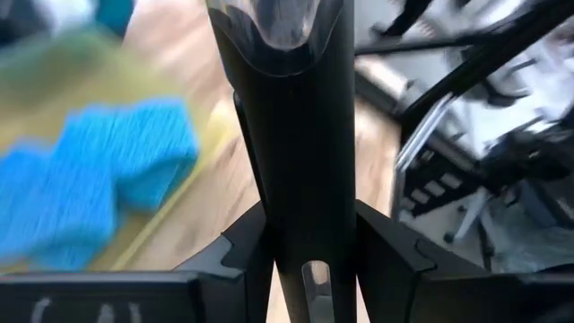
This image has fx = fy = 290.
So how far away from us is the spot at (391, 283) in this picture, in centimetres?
7.1 centimetres, roughly.
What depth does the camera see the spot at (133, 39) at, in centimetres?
It's roughly 39.3 centimetres from the lens.
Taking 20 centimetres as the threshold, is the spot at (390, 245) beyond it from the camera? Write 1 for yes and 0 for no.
0
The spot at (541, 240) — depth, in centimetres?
About 167.2 centimetres from the camera.
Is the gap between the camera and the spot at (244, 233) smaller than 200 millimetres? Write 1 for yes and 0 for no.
1
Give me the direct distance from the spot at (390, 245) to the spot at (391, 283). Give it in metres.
That's roughly 0.010 metres.
